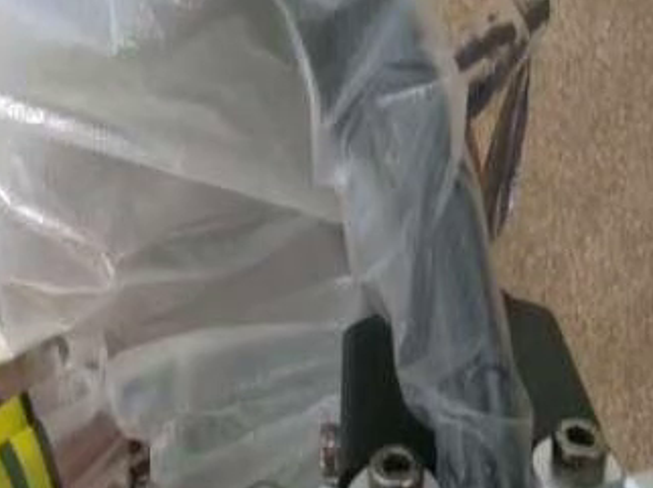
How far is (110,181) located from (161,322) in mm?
25

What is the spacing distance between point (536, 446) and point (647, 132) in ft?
1.099

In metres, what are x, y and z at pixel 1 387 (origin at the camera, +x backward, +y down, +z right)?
(-0.147, 0.024, -0.071)

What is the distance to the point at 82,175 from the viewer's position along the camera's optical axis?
13.9cm

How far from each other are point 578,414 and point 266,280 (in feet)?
0.228

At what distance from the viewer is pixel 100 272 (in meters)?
0.142

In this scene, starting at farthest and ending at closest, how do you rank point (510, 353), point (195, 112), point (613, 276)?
1. point (613, 276)
2. point (195, 112)
3. point (510, 353)

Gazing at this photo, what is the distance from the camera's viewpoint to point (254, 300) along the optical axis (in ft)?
0.470

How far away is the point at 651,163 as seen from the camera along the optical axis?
375 mm

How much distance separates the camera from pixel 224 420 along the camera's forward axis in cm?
14.8

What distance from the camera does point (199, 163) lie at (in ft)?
0.443

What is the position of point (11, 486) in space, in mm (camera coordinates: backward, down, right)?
(-139, 38, -66)

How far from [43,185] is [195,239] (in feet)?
0.108

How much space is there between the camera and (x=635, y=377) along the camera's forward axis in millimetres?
356

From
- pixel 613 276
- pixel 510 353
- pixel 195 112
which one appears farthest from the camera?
pixel 613 276

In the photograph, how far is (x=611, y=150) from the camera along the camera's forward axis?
15.20 inches

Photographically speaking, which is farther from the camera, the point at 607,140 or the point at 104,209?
the point at 607,140

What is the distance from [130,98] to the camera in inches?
5.25

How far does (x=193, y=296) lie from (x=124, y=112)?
0.104ft

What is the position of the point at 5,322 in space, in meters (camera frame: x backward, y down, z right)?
(-0.145, 0.013, -0.069)

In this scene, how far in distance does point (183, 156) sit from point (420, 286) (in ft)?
0.190
